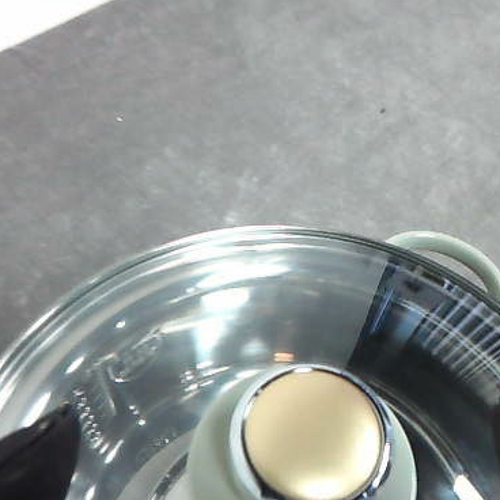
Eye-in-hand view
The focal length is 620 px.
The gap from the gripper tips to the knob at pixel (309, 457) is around 4 cm.
